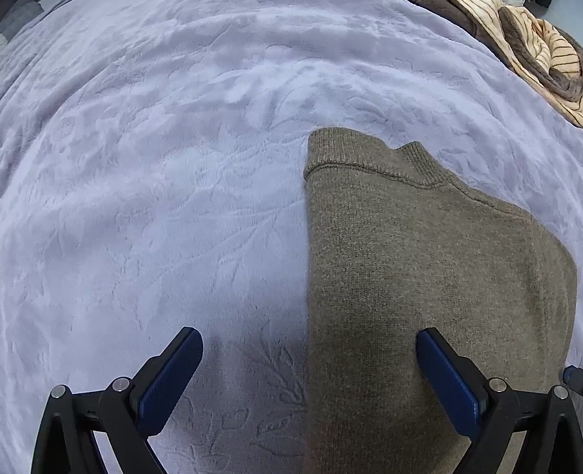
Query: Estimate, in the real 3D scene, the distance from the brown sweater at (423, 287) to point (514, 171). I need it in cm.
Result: 16.5 centimeters
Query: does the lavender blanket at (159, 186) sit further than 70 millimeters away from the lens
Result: yep
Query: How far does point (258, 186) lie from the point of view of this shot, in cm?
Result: 16.5 centimeters
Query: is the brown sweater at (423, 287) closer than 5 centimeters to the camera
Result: nope
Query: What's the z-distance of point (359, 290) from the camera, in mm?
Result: 103 millimeters
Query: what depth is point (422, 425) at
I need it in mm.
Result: 82 millimeters
